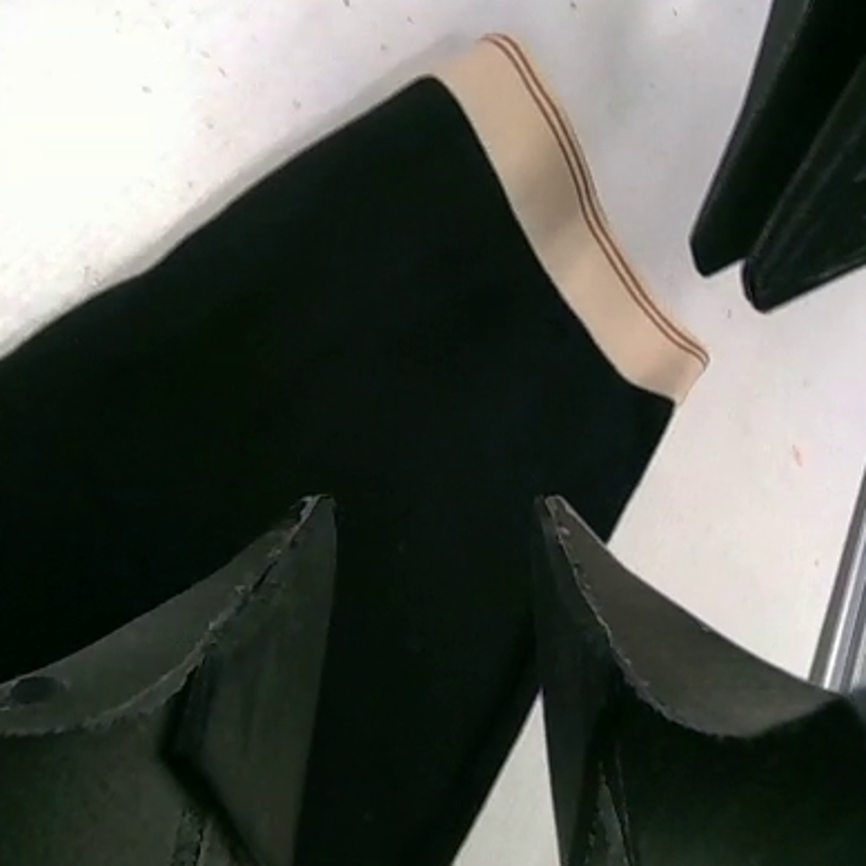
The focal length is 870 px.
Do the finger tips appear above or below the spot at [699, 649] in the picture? The finger tips appear above the spot at [699, 649] in the picture.
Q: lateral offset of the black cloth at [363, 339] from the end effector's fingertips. Roughly 26 mm to the left for the black cloth at [363, 339].
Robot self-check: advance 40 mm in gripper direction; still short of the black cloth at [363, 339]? Yes
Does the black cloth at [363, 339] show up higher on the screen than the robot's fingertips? Yes.
